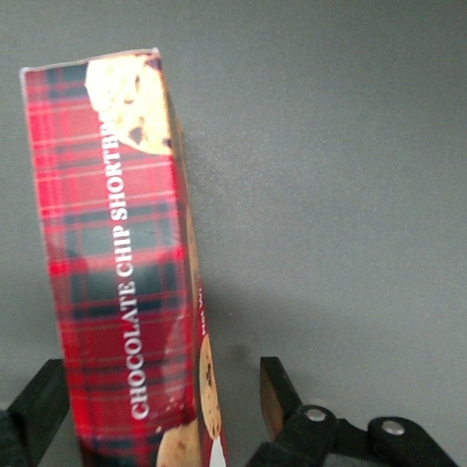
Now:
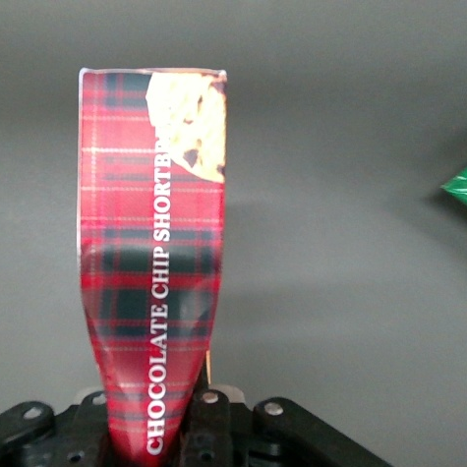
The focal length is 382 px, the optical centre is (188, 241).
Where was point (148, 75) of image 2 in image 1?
moved
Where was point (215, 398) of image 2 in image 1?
on the gripper
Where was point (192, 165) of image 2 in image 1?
moved
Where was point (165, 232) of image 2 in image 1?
moved
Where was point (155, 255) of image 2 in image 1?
moved
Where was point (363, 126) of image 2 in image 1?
out of view
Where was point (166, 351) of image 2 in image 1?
moved
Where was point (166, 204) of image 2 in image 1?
moved
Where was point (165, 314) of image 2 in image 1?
moved
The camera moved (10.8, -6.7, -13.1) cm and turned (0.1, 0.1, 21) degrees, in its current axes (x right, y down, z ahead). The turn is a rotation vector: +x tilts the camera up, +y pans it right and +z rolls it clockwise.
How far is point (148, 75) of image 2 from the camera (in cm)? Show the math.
In image 1: it moved, so can't triangulate
Depth ~ 9.1 cm
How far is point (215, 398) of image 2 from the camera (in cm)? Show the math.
In image 1: it moves with the camera, so can't triangulate
Depth ~ 11.5 cm
